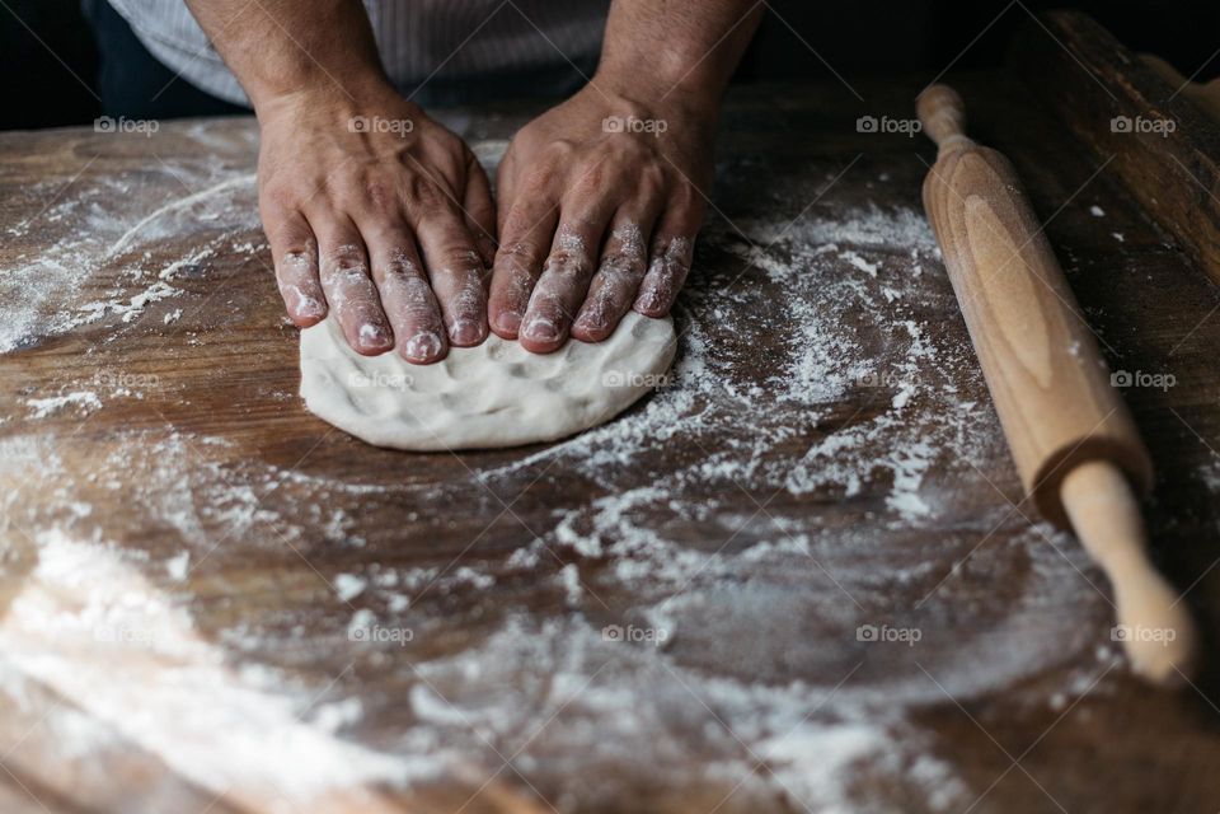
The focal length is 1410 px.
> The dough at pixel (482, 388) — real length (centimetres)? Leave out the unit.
16.9
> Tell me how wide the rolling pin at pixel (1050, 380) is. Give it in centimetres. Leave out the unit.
5.0
